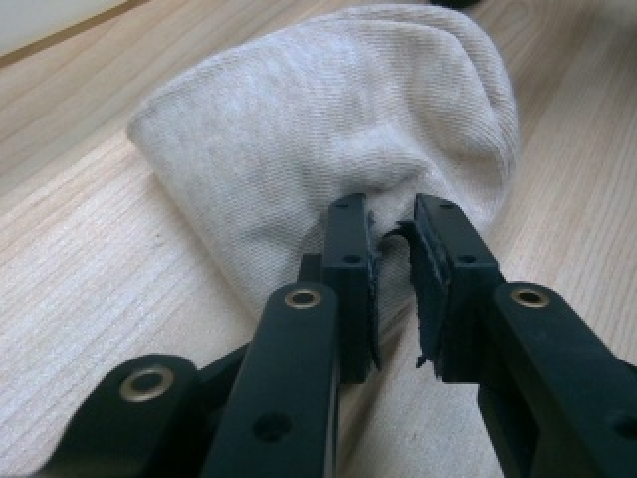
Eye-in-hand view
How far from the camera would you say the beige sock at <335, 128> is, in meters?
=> 0.093 m
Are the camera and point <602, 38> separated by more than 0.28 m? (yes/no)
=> no
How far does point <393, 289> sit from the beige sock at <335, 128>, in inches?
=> 1.5 in
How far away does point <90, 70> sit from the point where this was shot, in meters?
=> 0.147 m
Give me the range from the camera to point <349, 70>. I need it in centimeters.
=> 9.5 cm
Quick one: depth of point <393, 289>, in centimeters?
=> 9.5 cm
